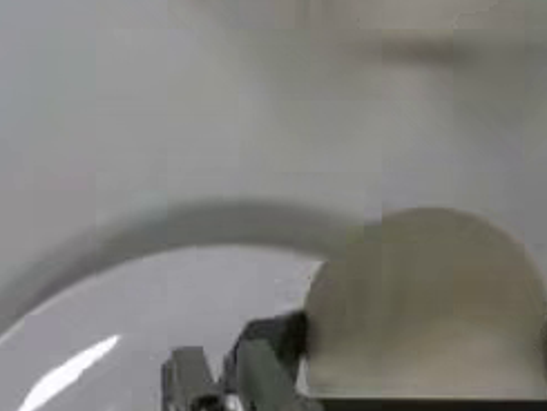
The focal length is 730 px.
Question: Judging by depth only, is the spot at pixel <510, 36> nearer to the viewer than the spot at pixel <148, 394>?
[A] No [B] Yes
Answer: B

Question: Compare the spot at pixel <10, 21> with the spot at pixel <452, 25>: which one is closer to the camera?
[A] the spot at pixel <10, 21> [B] the spot at pixel <452, 25>
Answer: B

Question: Estimate how far from the lens the spot at pixel <340, 237> is.
[A] 16 inches [B] 11 inches
Answer: A

Question: Could you tell me how far apart the spot at pixel <385, 150> and the spot at pixel <510, 36> really are?
[A] 3 inches [B] 8 inches
Answer: B

